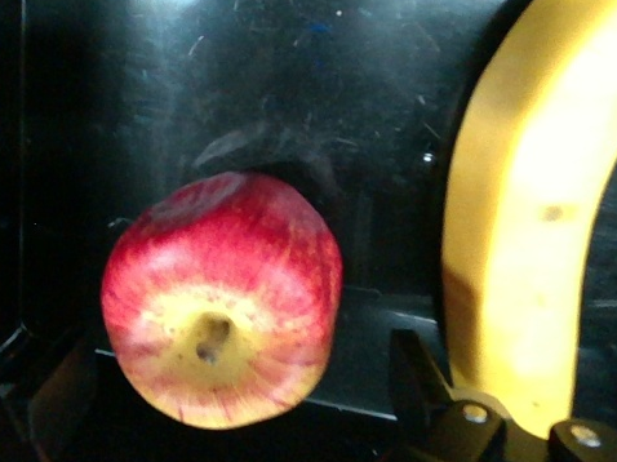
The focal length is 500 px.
Horizontally speaking, is the banana between the apple and the left edge of the image?
Answer:
No
If a gradient fades the image to black at its top edge, which of the banana or the apple would be dimmed more?
Answer:
The banana
Would shoving the banana leftward bring it closer to the middle of the picture?
Answer:
Yes
